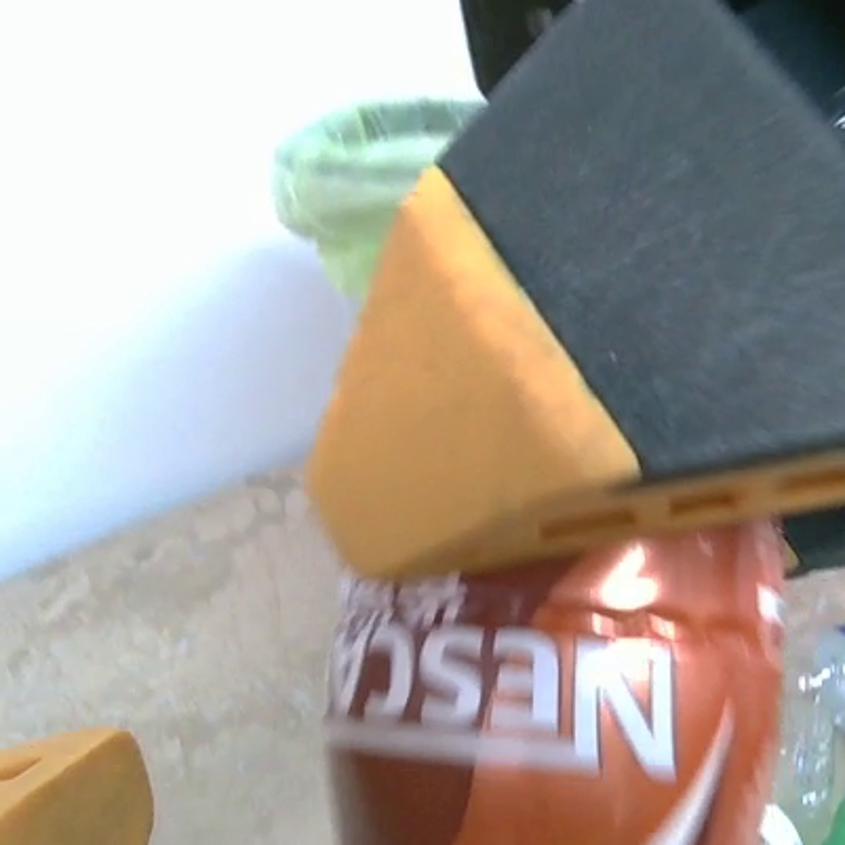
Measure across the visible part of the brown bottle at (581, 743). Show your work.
True size: about 5.1 cm
Edge pixels: (327, 743), (774, 743)
Size in pixels = 774 - 327 = 447 px
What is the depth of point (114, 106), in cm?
54.5
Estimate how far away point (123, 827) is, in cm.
9.0
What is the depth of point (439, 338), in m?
0.07
